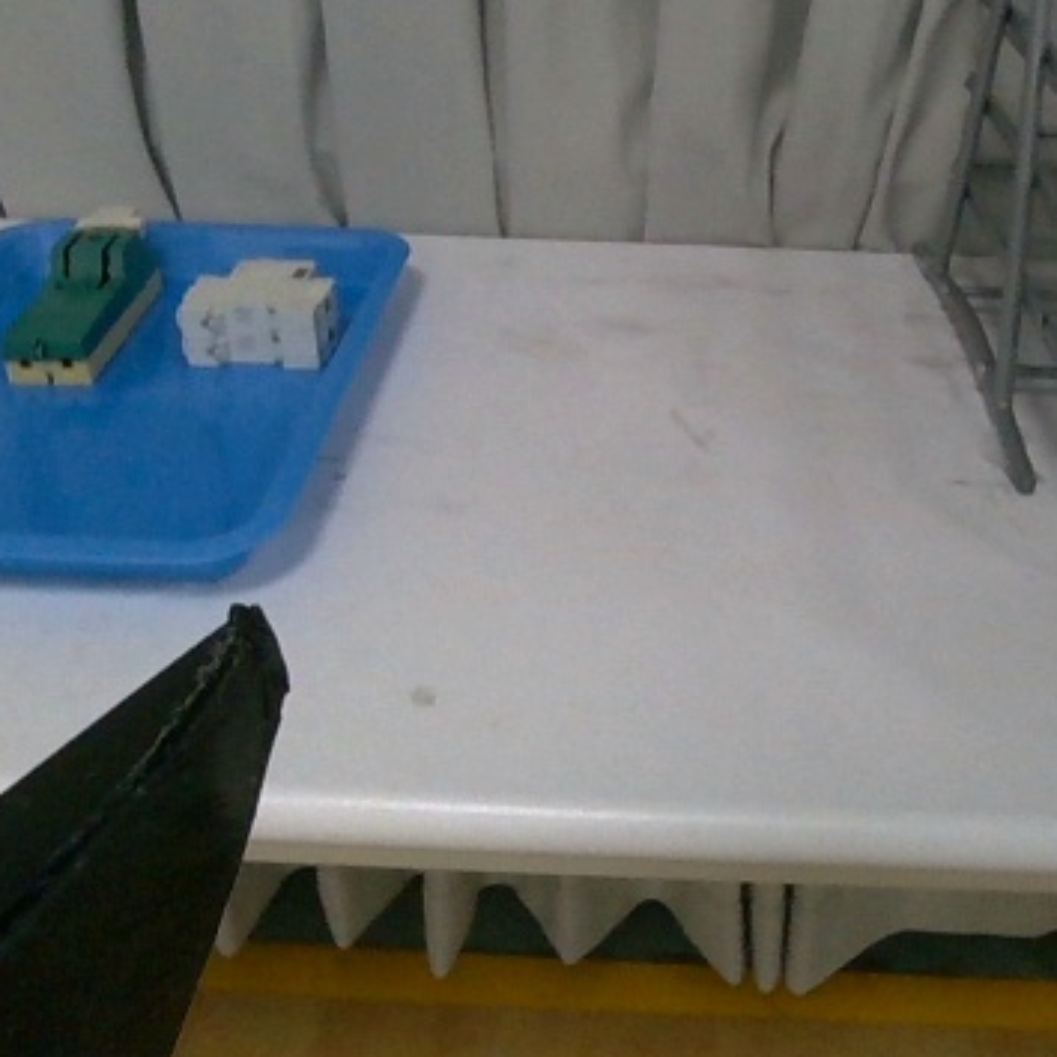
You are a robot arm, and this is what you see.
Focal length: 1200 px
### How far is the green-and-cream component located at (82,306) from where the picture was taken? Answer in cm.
66.4

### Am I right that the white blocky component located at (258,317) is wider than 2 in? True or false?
true

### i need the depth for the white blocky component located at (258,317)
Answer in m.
0.653

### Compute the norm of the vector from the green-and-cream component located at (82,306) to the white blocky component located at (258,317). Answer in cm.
10.3

